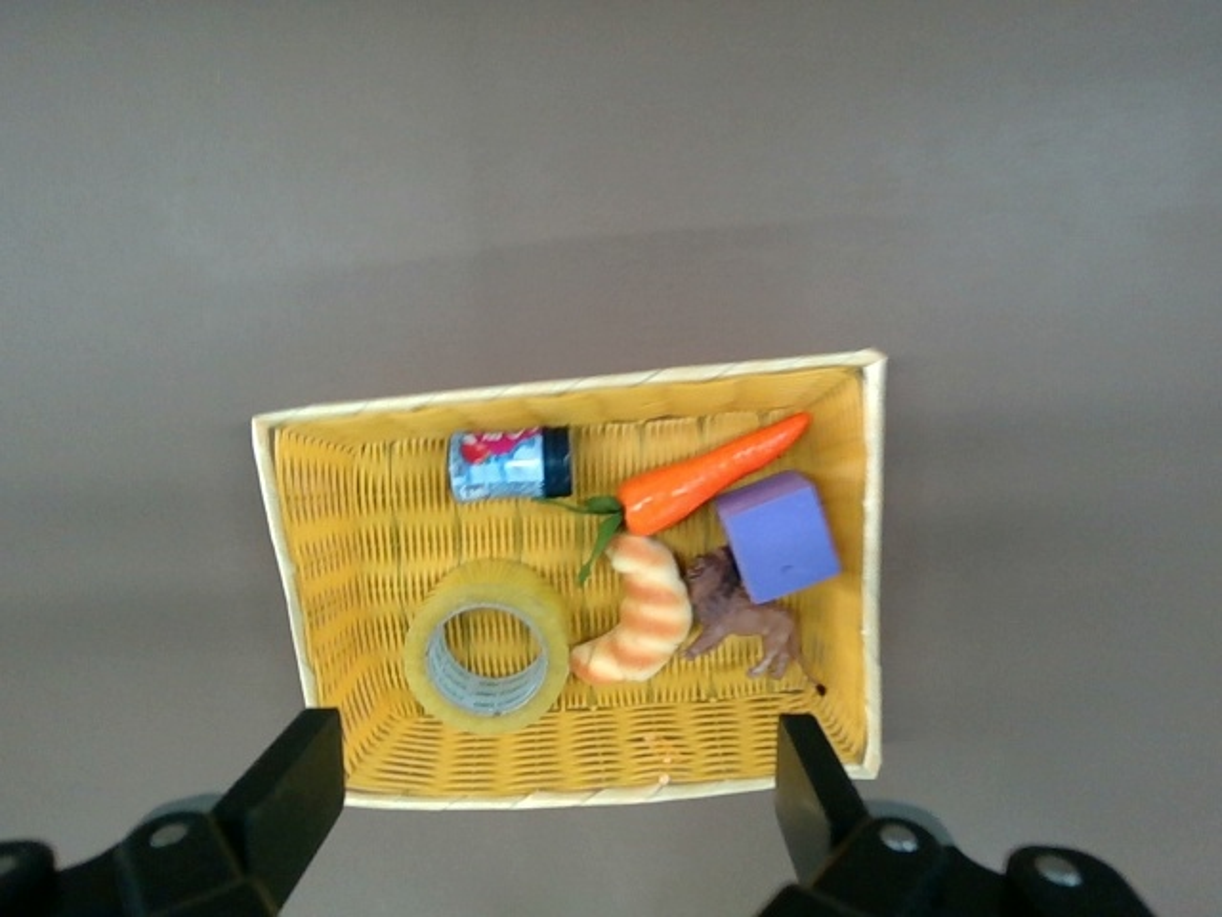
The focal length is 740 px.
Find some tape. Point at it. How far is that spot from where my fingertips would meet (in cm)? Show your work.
Where the fingertips would meet: at (567, 730), depth ≈ 16.4 cm
Tape: at (489, 705), depth ≈ 50.9 cm
Forward = object depth − fingertip depth = 50.9 − 16.4 = 34.5 cm
Right of the fingertips ≈ -7.6 cm
Down from the fingertips ≈ 10.9 cm
Distance = √(forward² + right² + down²) = √(34.5² + (-7.6)² + 10.9²) = 37.0 cm
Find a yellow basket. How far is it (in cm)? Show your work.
Pixel: (367, 520)
Edges: (291, 618), (876, 565)
Span in pixels = √((876 − 291)² + (618 − 565)²) = 587 px
True span ≈ 38.1 cm
Depth = focal length × true span / span in pixels = 740 × 38.1 / 587 = 48.0 cm
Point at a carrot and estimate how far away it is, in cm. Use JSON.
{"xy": [659, 497], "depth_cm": 49.0}
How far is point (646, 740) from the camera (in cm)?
53.3
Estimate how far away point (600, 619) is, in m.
0.545
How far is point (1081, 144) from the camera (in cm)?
48.2
